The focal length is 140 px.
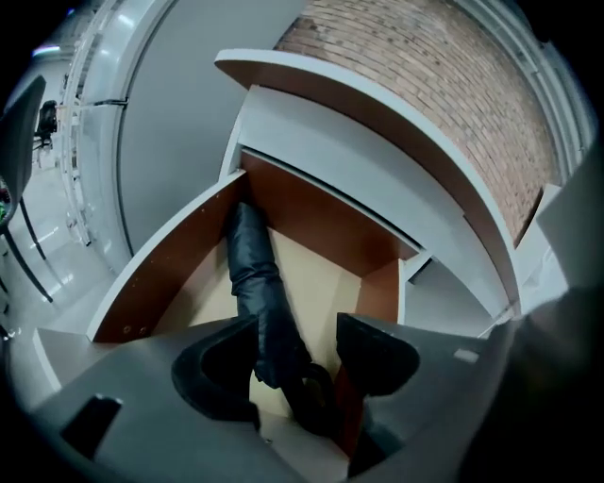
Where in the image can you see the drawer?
(159, 282)

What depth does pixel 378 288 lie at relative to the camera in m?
0.213

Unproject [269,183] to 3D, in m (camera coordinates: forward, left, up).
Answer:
(0.195, 0.045, 0.087)

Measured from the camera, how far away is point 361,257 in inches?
9.26

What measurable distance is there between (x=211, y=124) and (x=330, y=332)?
678mm

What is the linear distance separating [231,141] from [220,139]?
0.346 m

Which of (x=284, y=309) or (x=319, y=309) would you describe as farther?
(x=319, y=309)

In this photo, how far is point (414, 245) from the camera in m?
0.175

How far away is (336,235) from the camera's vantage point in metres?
0.222

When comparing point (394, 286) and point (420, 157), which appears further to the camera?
point (394, 286)

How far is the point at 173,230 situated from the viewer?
0.398 feet

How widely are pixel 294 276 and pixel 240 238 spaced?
0.371 feet

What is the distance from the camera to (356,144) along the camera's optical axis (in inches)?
5.16

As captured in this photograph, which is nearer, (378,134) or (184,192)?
(378,134)

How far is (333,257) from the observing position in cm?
26.4

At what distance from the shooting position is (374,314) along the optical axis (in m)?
0.189

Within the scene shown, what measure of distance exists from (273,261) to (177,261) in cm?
12.6

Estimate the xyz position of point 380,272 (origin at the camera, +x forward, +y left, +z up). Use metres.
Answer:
(0.230, -0.141, -0.051)
